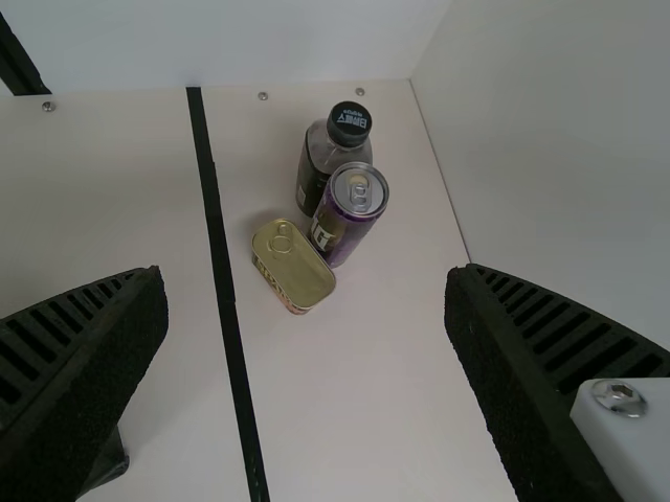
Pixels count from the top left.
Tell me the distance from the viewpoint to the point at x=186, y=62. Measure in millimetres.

498 millimetres

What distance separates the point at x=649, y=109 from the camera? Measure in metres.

0.307 metres

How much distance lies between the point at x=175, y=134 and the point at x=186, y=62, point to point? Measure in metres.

0.088 metres

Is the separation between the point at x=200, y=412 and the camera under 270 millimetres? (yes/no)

No

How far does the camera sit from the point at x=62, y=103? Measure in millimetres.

492 millimetres

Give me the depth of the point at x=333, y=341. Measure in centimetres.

46.6 centimetres

